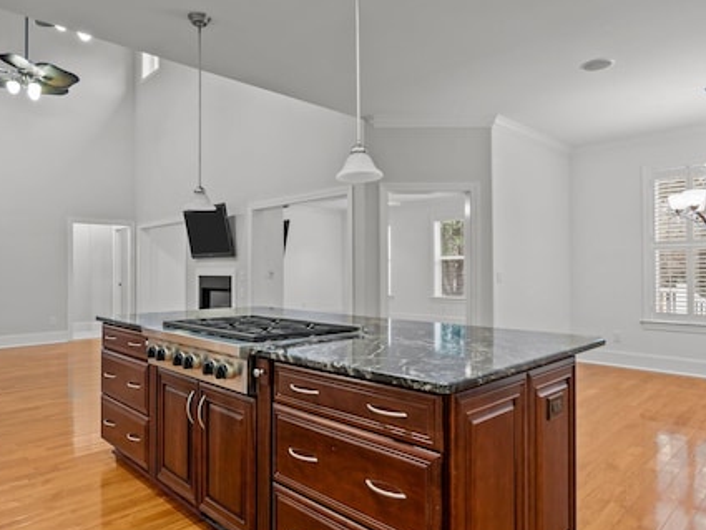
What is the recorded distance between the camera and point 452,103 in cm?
469

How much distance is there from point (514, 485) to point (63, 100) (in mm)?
8782

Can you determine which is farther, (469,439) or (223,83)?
(223,83)

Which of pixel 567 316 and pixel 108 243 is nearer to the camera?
pixel 567 316

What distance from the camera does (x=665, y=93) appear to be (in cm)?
444

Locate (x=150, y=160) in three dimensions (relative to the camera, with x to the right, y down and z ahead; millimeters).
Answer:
(-3427, -1764, 8535)

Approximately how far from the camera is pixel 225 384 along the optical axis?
2.07 m

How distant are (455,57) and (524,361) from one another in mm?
2710

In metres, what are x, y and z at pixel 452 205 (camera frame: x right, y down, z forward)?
(1.59, -0.95, 8.13)

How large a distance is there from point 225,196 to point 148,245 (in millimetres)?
2548

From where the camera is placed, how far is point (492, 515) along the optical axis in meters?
1.54

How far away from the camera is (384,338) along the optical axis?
223 cm

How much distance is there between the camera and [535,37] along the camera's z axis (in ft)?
10.9

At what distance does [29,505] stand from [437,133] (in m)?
4.38

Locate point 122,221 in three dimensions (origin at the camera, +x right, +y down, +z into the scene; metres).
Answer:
(-3.97, -0.74, 8.66)

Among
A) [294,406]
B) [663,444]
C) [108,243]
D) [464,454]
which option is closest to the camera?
[464,454]

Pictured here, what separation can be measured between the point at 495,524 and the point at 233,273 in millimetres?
5833

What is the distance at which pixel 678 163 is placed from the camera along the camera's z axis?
5.63 m

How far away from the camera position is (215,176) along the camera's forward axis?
287 inches

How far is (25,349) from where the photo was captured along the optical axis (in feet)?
23.5

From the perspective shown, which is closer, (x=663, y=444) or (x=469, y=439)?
(x=469, y=439)

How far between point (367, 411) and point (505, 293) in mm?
3909

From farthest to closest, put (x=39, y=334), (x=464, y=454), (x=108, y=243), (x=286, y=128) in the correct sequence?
(x=108, y=243) > (x=39, y=334) > (x=286, y=128) > (x=464, y=454)
